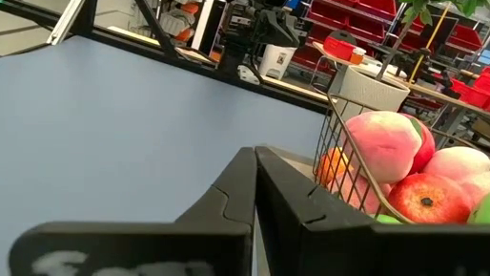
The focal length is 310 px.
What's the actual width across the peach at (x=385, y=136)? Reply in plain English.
Approximately 2.3 inches.
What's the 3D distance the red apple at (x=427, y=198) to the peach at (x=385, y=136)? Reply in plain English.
It comes to 2.6 inches.
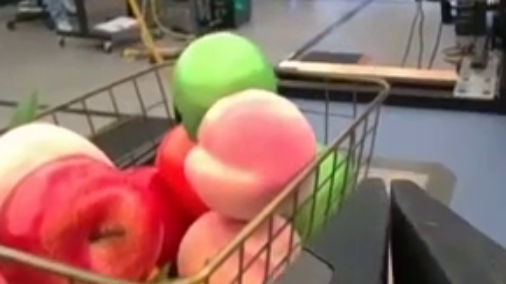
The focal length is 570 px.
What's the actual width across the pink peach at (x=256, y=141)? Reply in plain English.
Approximately 2.9 inches.
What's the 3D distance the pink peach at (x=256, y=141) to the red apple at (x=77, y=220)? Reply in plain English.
It comes to 3.9 inches.
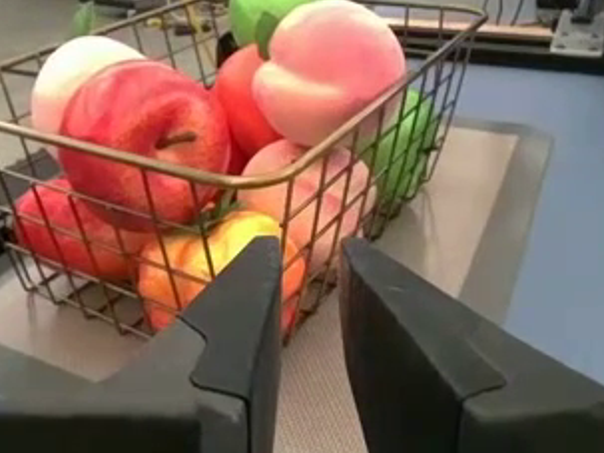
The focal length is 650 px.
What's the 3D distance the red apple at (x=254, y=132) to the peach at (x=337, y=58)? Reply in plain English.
It comes to 2.9 inches.
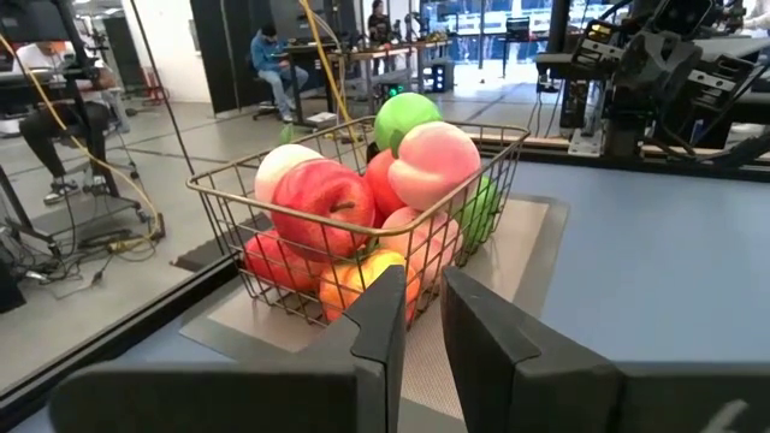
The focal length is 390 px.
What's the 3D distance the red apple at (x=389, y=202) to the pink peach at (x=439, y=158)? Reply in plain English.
It comes to 3.0 inches.
